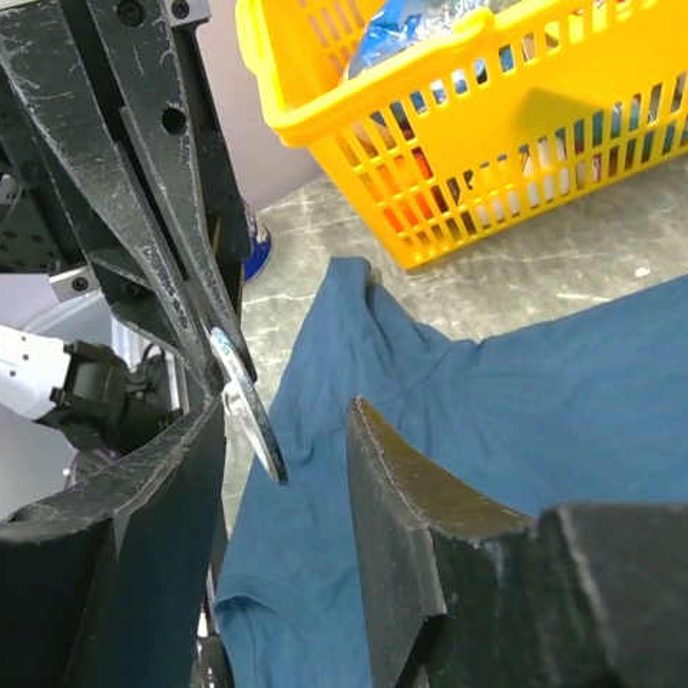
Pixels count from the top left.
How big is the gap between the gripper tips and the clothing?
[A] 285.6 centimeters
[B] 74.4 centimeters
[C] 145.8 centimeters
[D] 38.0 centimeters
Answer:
[D] 38.0 centimeters
